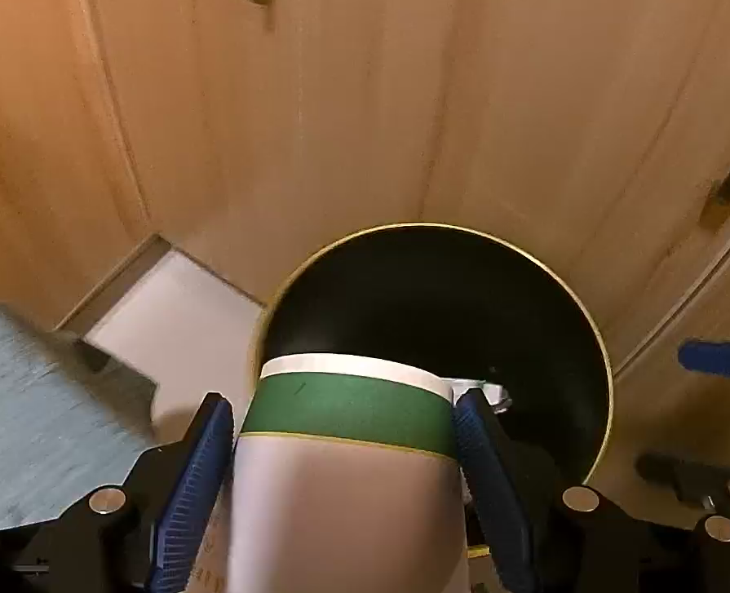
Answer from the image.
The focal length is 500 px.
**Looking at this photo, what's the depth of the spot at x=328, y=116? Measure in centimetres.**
40.7 centimeters

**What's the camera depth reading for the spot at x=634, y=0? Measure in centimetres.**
21.3 centimeters

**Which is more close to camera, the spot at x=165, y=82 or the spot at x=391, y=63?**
the spot at x=391, y=63

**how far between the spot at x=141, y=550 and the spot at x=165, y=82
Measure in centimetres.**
54.7 centimeters

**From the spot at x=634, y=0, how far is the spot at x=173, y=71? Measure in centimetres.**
44.9 centimeters

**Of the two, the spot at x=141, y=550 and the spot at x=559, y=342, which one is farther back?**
the spot at x=559, y=342

